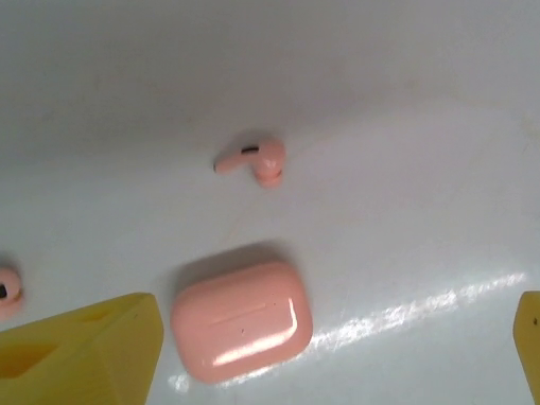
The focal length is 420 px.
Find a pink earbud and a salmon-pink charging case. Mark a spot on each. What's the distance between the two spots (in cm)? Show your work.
Pink earbud: at (6, 285), depth: about 17.2 cm
Salmon-pink charging case: at (240, 322), depth: about 17.6 cm
Gap across the image: about 9.8 cm
Depth gap = 17.6 - 17.2 = 0.4 cm
Straight-line distance = sqrt(gap across the image^2 + depth gap^2) = sqrt(9.8^2 + 0.4^2) = 9.8 cm
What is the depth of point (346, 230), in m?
0.203
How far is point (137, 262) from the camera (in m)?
0.189
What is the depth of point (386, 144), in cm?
20.5
